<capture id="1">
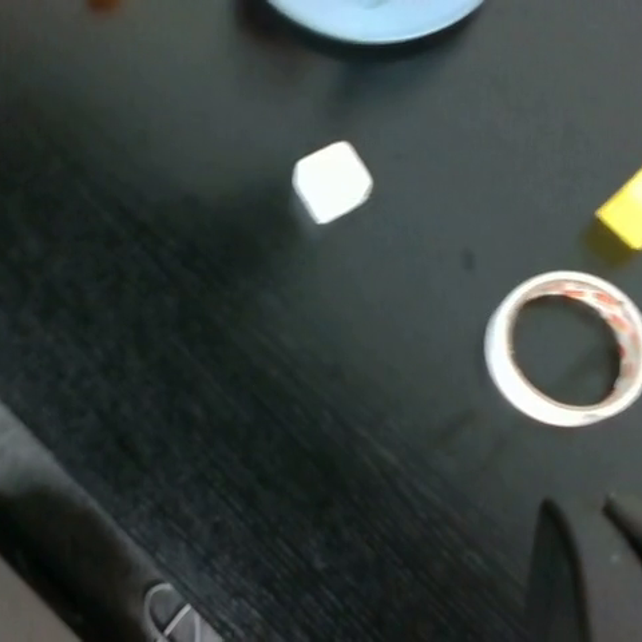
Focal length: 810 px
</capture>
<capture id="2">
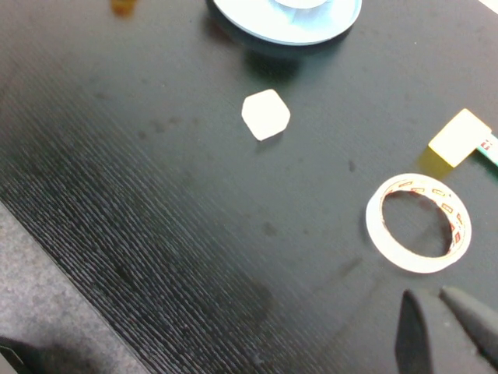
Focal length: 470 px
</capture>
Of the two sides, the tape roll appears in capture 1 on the right.
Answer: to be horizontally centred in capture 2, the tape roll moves left.
